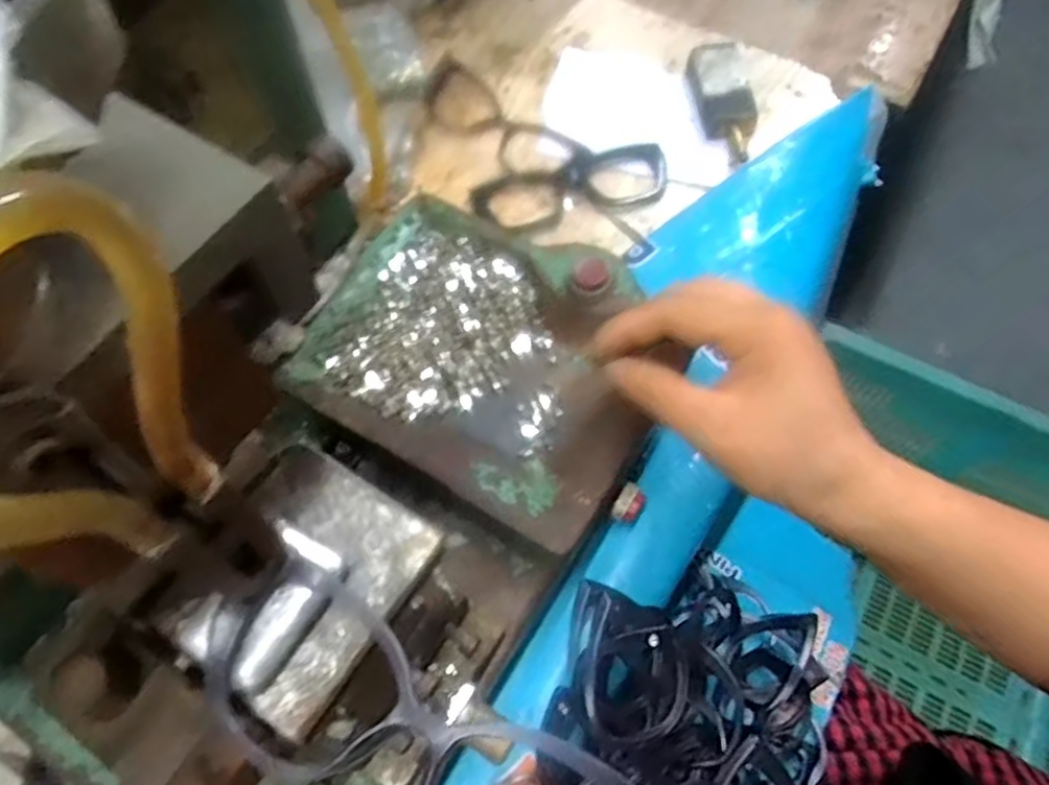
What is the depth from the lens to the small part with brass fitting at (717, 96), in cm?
66.6
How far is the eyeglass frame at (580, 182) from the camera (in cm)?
60.7
